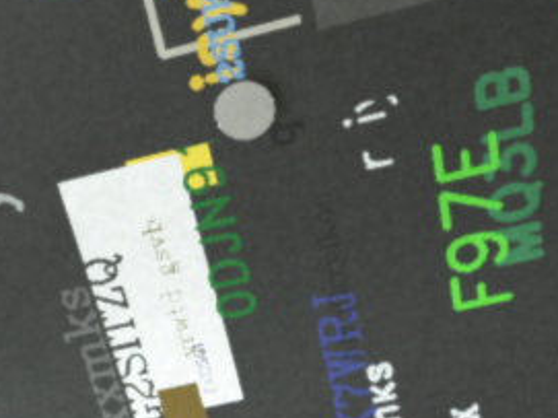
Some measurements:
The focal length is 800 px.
I want to know how far pixel (206, 85) is from the camera. Answer: About 25.7 centimeters from the camera.
I want to know how far the coin at (243, 110) is from the camera. Answer: About 25.9 centimeters from the camera.
I want to know how far pixel (60, 311) is from the camera. Answer: About 28.0 centimeters from the camera.
I want to know how far pixel (322, 27) is from the camera. Answer: About 25.5 centimeters from the camera.
I want to know how far pixel (493, 386) is from the camera. Answer: About 31.2 centimeters from the camera.
I want to know how far pixel (400, 171) is from the camera. Answer: About 27.6 centimeters from the camera.
Determine the distance from the coin at (243, 110) to pixel (322, 27). Answer: I get 3.5 centimeters.
